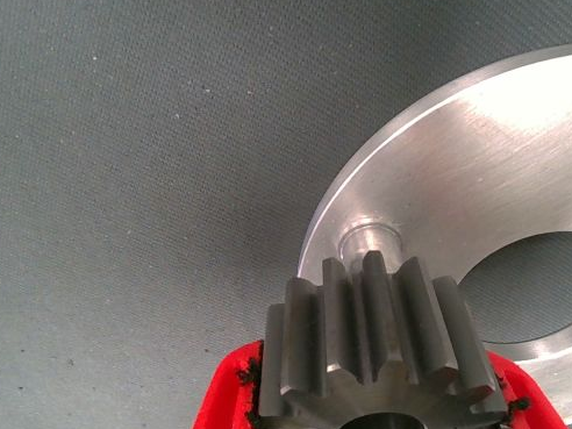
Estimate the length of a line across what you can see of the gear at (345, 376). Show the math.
Actual size ~ 3.7 cm
Edges: (260, 392), (483, 352)
Size in pixels = sqrt((483 - 260)**2 + (392 - 352)**2) = 227 px
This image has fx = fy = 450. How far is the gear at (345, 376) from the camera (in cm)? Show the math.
Depth = focal length * actual size / size in pixels = 450 * 3.7 / 227 = 7.3 cm
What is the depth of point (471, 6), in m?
0.088
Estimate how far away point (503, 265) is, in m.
0.125
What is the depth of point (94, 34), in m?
0.089
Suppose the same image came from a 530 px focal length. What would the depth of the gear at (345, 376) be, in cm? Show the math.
Depth = focal length * actual size / size in pixels = 530 * 3.7 / 227 = 8.6 cm
